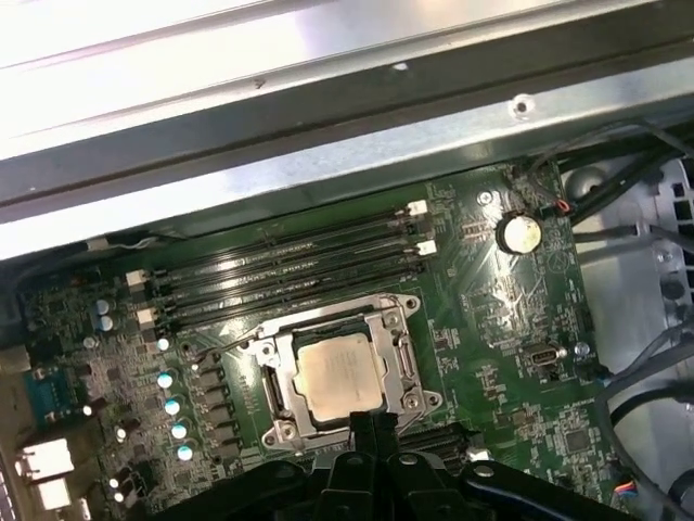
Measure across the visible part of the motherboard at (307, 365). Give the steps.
Actual span ~ 30.4 cm
Edge pixels: (31, 403), (591, 328)
Span in the image = sqrt((591 - 31)**2 + (403 - 328)**2) = 565 px
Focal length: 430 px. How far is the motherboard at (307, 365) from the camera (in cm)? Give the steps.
Depth = focal length * actual span / span in the image = 430 * 30.4 / 565 = 23.1 cm
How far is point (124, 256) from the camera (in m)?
0.233
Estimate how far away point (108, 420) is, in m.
0.237
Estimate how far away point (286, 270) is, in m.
0.233
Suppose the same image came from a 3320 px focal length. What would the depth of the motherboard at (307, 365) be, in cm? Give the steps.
Depth = focal length * actual span / span in the image = 3320 * 30.4 / 565 = 178.6 cm
